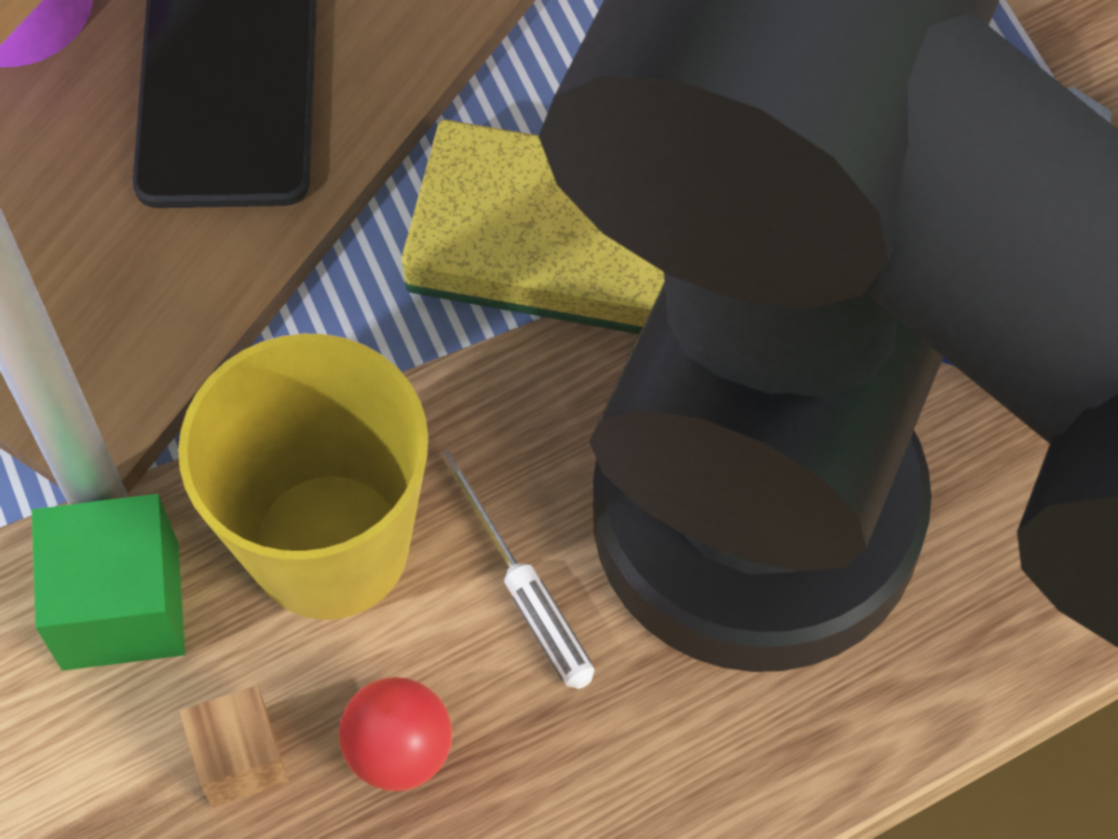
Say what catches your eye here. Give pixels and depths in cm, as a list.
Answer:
- cup (309, 469): 86.2 cm
- sponge (517, 237): 88.9 cm

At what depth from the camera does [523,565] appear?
84.4 cm

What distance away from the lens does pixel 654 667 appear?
838 mm

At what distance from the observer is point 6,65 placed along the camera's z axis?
940 millimetres

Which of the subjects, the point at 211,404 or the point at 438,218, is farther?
the point at 438,218

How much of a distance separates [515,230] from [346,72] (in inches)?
4.31

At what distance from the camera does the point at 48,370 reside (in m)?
0.738

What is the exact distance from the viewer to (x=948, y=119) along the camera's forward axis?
0.554m

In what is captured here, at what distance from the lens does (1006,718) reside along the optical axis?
82.9 centimetres

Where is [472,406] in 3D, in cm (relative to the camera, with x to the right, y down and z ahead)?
(-3.3, -0.5, 88.5)

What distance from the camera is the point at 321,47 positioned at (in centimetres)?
94.3

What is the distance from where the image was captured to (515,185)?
89.9 centimetres

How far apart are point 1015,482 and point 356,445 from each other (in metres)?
0.250

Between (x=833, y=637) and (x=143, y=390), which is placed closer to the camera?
(x=833, y=637)

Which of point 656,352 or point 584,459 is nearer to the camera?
point 656,352

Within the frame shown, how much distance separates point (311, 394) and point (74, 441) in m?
0.088

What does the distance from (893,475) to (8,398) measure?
351 mm

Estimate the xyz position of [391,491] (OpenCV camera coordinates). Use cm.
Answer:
(-6.2, 2.7, 85.3)
